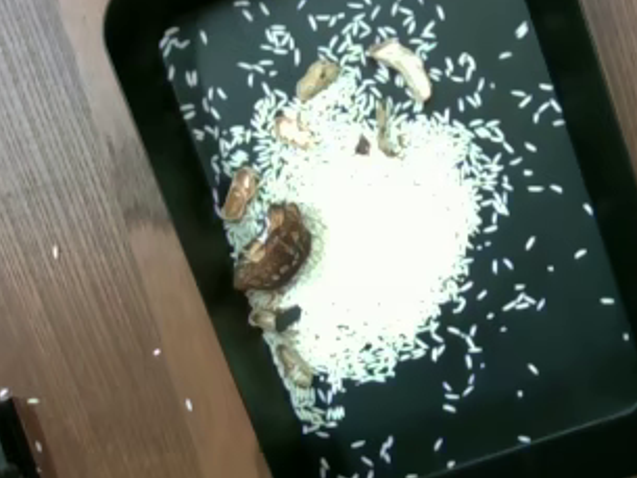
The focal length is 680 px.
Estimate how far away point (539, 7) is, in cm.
29.6
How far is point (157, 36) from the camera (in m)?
0.31
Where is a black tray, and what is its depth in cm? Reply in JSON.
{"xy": [606, 414], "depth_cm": 32.6}
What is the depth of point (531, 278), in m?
0.32
